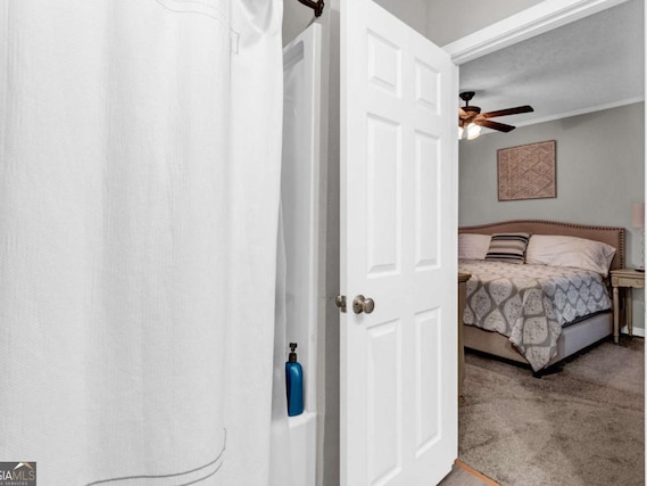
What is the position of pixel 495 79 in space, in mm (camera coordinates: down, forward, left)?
(-1595, 3773, -1673)

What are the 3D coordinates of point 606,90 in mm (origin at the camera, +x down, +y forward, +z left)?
(-1606, 4070, -2983)

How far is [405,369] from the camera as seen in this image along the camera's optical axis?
160 cm

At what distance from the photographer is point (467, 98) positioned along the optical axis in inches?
155

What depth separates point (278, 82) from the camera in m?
1.33

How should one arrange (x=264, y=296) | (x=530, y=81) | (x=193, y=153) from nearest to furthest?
(x=193, y=153) → (x=264, y=296) → (x=530, y=81)

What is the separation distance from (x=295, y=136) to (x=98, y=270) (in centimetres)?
90

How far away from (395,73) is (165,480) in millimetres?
1541

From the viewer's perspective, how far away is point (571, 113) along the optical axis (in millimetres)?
4788

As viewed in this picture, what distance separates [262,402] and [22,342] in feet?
2.23

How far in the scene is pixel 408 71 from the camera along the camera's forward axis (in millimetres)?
1607

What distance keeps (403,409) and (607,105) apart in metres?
4.73

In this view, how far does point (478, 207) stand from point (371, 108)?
5089 millimetres

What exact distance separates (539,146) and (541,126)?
258mm

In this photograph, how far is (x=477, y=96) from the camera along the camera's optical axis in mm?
4267

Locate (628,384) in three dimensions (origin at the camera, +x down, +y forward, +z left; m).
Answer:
(1.10, 3.02, -2.39)

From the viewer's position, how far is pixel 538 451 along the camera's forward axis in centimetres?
212

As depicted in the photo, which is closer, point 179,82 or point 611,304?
point 179,82

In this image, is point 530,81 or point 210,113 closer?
point 210,113

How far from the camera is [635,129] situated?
426 cm

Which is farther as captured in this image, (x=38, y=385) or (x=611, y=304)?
(x=611, y=304)

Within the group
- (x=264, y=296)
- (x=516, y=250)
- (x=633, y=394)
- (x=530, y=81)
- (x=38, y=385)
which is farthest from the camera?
(x=516, y=250)

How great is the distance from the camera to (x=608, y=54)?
3229mm
